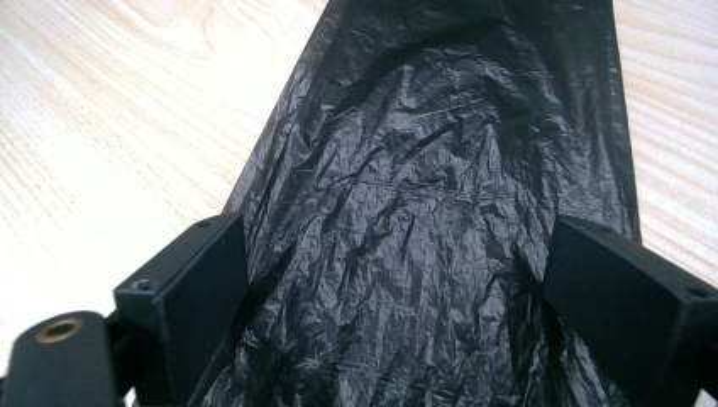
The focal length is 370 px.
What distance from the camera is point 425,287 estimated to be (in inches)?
4.05

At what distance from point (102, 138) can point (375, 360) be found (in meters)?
0.117

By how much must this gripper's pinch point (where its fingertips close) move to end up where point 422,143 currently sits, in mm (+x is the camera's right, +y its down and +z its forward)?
(13, -27, 13)

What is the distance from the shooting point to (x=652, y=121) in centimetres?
13.1

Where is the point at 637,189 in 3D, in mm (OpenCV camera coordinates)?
(89, -5, 117)

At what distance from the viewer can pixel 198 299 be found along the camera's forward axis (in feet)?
0.219

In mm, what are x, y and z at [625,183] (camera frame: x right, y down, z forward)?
(86, -6, 117)

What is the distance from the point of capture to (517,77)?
0.140m

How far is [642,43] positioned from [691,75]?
22mm

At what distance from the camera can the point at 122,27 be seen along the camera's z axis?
0.512 feet

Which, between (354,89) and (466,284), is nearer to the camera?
(466,284)

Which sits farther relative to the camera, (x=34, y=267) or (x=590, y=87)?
(x=590, y=87)

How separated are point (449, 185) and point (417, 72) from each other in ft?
0.169

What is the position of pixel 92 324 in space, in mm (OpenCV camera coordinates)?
(-41, 19, 56)

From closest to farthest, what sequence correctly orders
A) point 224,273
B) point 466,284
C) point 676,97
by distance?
point 224,273, point 466,284, point 676,97

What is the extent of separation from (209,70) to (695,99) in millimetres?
184

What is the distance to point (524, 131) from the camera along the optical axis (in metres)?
0.128

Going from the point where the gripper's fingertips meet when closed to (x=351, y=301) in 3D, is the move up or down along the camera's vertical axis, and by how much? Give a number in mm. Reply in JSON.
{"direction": "down", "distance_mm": 20}

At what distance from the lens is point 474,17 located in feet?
0.517

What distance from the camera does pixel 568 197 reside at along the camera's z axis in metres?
0.115

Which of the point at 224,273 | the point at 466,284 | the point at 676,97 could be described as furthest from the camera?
the point at 676,97

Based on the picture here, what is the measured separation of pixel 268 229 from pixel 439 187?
0.055 meters

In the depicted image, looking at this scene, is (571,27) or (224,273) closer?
(224,273)

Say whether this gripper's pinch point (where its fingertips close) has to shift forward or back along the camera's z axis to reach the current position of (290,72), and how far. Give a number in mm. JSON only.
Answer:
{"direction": "forward", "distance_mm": 30}

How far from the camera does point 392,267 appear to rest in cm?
10.6

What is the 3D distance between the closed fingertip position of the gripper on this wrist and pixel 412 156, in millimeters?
26

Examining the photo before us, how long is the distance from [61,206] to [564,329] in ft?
0.495
